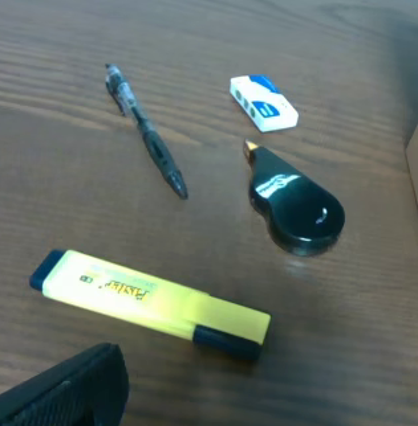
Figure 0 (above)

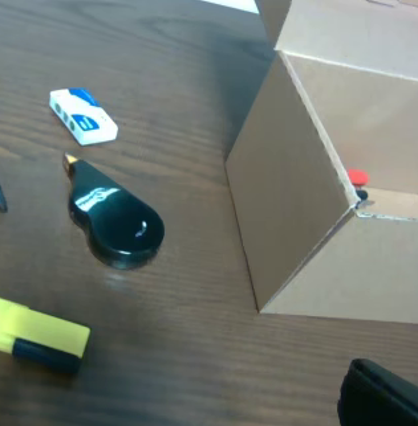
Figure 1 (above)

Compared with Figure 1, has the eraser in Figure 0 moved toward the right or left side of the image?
right

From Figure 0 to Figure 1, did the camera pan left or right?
right

